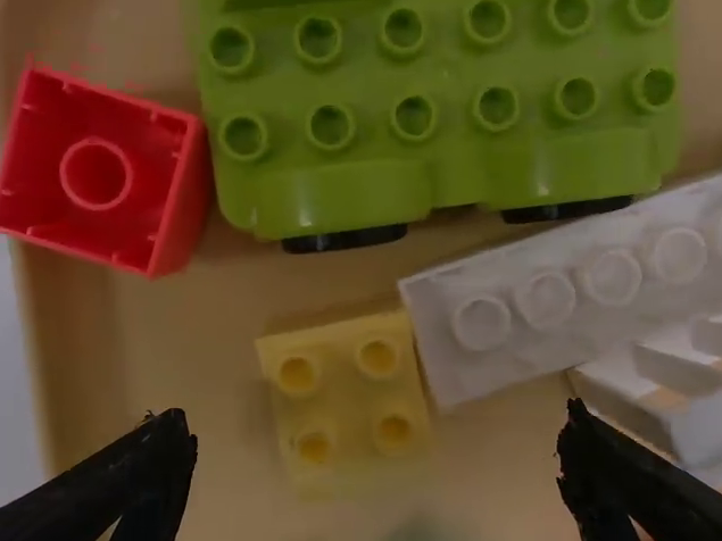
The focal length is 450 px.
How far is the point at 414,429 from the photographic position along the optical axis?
9.3 cm

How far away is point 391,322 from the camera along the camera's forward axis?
92 millimetres

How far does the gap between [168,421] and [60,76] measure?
0.067 meters

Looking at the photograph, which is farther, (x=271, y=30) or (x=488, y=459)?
(x=488, y=459)

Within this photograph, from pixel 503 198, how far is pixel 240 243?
6.2 centimetres

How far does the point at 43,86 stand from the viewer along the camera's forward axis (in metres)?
0.085

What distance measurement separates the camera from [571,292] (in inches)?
3.99

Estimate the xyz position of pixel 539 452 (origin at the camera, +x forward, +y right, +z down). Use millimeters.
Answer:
(120, 49, 51)

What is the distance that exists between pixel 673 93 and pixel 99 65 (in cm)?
12.5

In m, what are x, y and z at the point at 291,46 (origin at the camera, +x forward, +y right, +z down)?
(0.085, -0.013, -0.043)

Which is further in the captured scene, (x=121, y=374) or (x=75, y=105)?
(x=121, y=374)

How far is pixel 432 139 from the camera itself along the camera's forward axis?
8.8cm

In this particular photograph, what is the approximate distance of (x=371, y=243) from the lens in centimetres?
8.8

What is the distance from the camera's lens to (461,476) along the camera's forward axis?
120 mm

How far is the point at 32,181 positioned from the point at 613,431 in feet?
0.396

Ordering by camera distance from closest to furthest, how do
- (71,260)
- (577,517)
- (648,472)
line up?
(648,472) → (577,517) → (71,260)

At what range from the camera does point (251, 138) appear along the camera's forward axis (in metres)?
0.087

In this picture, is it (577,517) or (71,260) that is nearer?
(577,517)

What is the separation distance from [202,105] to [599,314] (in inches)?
3.88

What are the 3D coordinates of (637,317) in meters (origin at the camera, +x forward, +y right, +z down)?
(0.104, 0.066, 0.011)

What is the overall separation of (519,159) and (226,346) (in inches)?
3.19

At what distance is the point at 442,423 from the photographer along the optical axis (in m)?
0.118

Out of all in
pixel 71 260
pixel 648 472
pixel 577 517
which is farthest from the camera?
pixel 71 260
